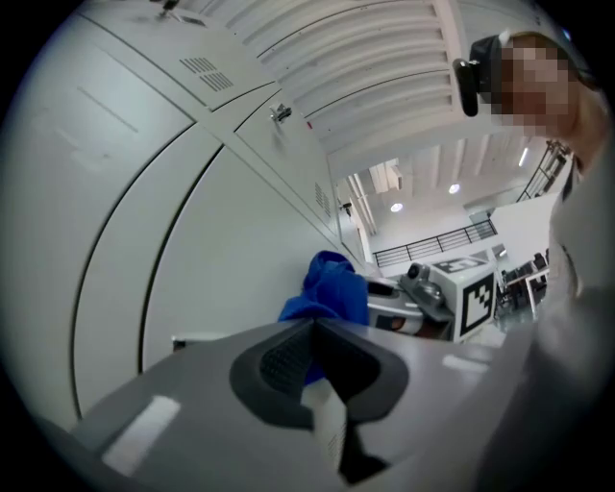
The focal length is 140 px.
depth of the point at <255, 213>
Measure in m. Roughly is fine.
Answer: 0.12 m
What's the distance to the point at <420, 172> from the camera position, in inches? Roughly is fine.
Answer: 148 in
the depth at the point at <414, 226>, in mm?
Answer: 5132 mm
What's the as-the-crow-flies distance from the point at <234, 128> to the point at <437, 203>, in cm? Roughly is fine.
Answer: 689 cm
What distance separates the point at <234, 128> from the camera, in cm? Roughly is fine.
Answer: 12 cm
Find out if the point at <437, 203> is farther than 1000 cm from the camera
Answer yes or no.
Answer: No
